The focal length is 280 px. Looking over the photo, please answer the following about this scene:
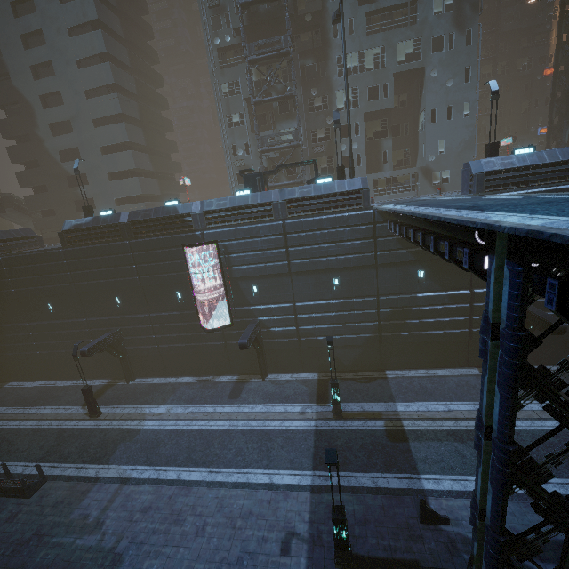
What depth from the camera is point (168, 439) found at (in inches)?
696

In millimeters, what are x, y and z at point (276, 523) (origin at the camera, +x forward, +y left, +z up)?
(12180, 362, -10220)

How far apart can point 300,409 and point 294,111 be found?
27656 mm

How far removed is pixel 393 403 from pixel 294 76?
1153 inches

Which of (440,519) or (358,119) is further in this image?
(358,119)

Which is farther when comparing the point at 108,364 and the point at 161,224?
the point at 108,364

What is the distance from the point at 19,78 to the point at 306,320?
144ft

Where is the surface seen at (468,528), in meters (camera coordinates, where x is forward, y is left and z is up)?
(11.08, -7.15, -9.50)

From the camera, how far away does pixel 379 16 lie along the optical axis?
27656mm

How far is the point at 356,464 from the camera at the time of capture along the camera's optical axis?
14352mm

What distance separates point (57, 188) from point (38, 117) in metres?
8.02

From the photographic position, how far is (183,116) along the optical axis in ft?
196

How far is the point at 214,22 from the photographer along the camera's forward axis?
2909 centimetres

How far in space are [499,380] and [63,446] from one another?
23910 mm

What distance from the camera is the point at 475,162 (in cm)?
1781

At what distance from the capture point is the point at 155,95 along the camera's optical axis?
39625 millimetres

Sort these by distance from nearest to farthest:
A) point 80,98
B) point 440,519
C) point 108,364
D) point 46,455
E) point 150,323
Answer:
point 440,519 < point 46,455 < point 150,323 < point 108,364 < point 80,98

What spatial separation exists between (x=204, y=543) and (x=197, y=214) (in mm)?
18275

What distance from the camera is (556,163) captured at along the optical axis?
1666 cm

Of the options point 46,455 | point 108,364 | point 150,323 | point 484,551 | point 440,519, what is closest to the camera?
point 484,551

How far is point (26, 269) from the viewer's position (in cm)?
2364

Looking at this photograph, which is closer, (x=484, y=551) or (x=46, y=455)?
(x=484, y=551)

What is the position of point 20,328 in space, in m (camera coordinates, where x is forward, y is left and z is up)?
(25.52, 23.72, -3.95)
